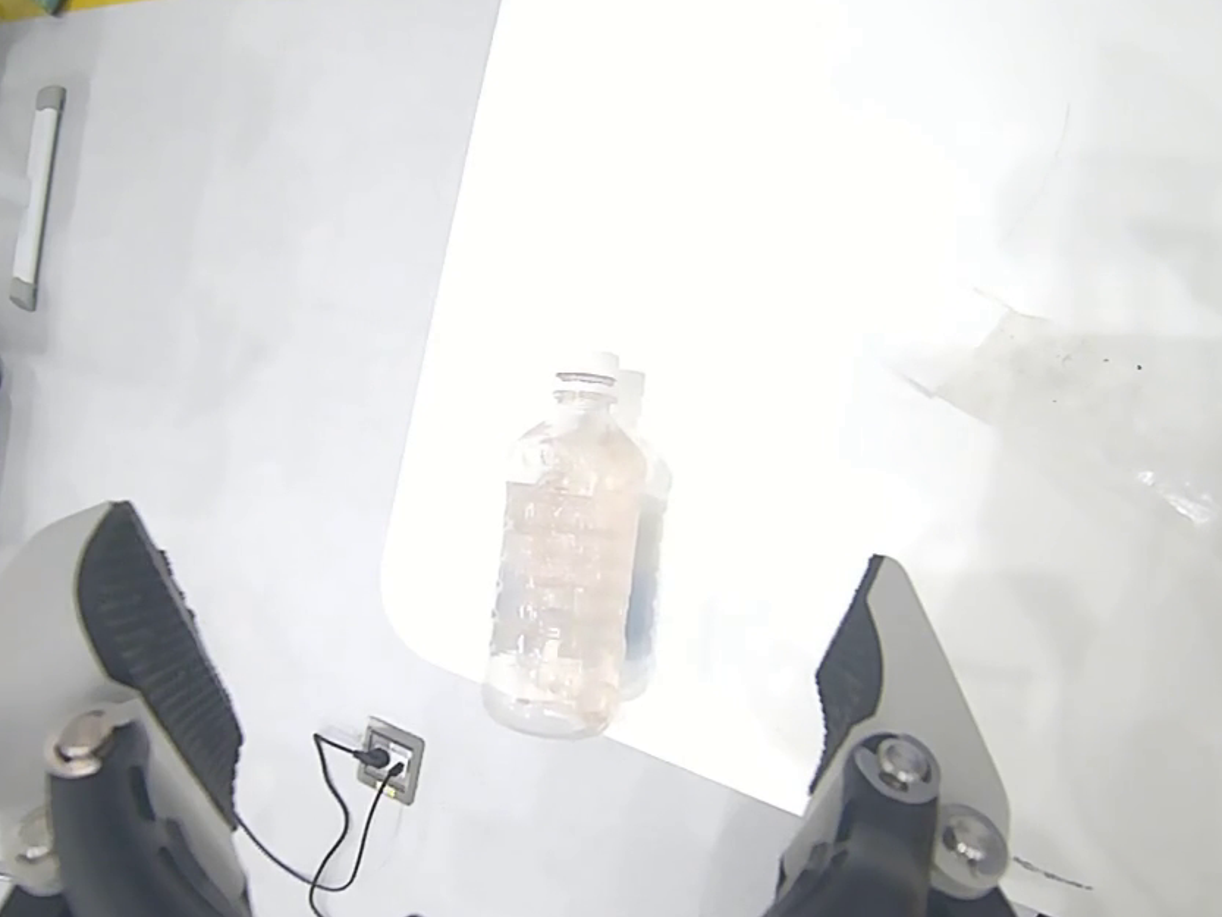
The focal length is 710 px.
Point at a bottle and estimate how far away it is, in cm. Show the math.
Position in the image: (575, 470)
Edge pixels: (546, 735), (590, 355)
Apparent size = sqrt((590 - 546)^2 + (735 - 355)^2) = 383 px
Actual size: about 18.4 cm
Depth = focal length * actual size / apparent size = 710 * 18.4 / 383 = 34.1 cm
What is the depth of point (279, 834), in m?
1.27
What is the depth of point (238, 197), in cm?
126.8
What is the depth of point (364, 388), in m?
1.17
